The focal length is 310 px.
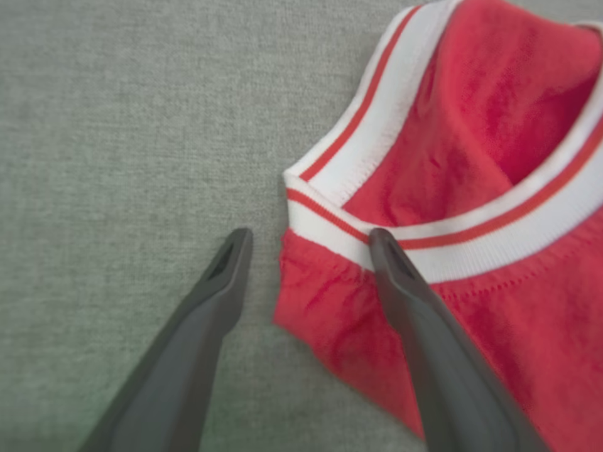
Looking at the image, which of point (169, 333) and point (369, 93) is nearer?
point (169, 333)

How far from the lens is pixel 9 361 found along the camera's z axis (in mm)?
85

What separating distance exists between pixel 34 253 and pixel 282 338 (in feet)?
0.247

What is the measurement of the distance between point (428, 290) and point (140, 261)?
8.1 centimetres

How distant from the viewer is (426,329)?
0.065m

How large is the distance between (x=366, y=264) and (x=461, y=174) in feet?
0.132

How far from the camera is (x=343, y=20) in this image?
124mm

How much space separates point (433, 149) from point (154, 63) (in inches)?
3.90

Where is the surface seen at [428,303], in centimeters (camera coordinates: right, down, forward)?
(3.0, 1.8, 7.0)

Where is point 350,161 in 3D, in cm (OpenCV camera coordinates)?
(1.7, -2.2, 10.5)

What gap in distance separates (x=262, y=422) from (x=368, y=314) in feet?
0.143

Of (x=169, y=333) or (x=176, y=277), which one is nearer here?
(x=169, y=333)

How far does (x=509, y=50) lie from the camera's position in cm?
9.3

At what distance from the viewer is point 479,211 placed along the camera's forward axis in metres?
0.090

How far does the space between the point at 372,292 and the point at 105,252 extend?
0.080 meters

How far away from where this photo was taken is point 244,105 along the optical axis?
108 mm

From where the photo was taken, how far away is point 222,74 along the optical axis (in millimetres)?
110

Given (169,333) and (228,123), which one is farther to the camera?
(228,123)

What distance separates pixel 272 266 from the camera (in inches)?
3.86

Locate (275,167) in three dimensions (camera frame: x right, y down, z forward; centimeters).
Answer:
(-0.9, -2.0, 10.5)

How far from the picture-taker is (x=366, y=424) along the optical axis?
9.4 cm
